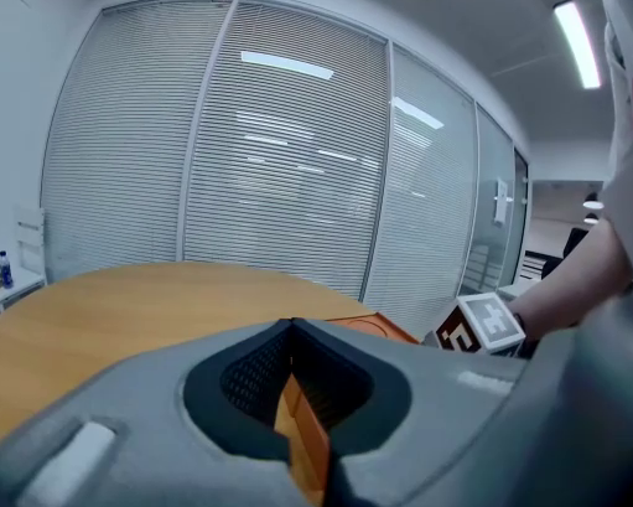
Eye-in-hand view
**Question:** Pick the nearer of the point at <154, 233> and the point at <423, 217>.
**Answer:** The point at <154, 233>.

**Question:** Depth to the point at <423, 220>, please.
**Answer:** 1.235 meters.

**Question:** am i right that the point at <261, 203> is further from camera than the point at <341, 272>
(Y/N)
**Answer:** N.

